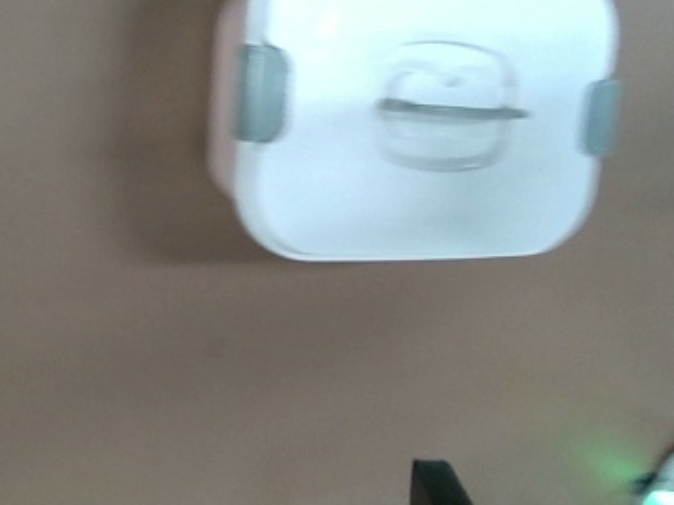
the spot at pixel (x=338, y=183) ↔ the box near (x=414, y=92) distance - 3.5 inches.
farther from camera (the spot at pixel (x=652, y=198) vs the box near (x=414, y=92)) - The spot at pixel (x=652, y=198).
camera range to the spot at pixel (x=137, y=31) - 23.2 inches.
the spot at pixel (x=530, y=160) z distance from camera - 24.5 inches.
closer one (the spot at pixel (x=392, y=179), the spot at pixel (x=644, y=105)) - The spot at pixel (x=392, y=179).
